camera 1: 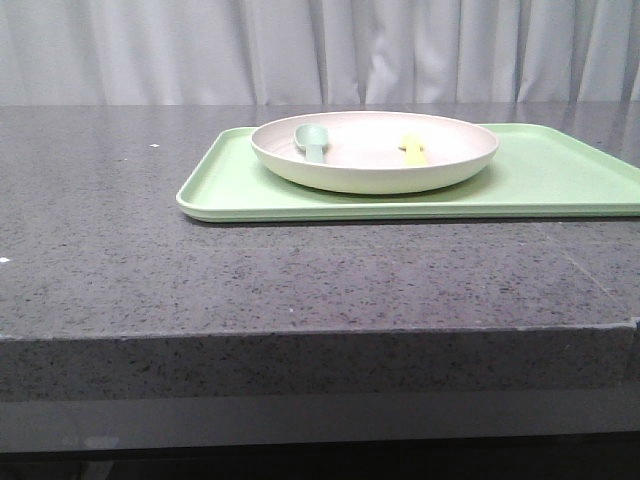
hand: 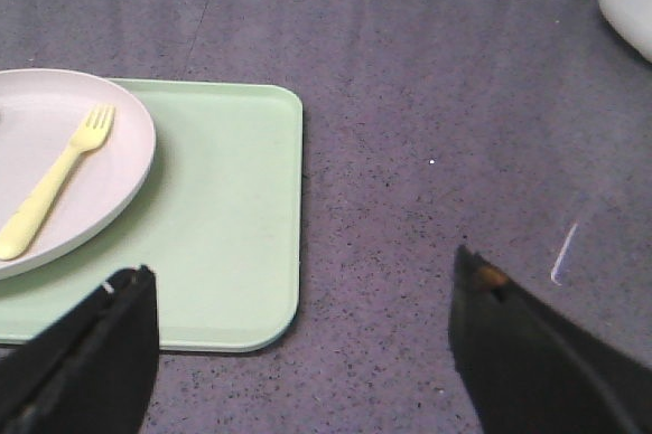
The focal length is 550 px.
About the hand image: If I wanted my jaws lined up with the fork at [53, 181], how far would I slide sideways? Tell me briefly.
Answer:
About 0.183 meters to the left, I think.
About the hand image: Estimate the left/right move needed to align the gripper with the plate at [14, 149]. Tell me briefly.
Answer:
0.227 meters to the left, more or less.
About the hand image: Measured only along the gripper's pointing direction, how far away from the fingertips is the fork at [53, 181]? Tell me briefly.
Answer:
Something like 0.284 meters.
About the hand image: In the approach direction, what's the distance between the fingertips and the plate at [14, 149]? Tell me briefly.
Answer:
Approximately 0.319 meters.
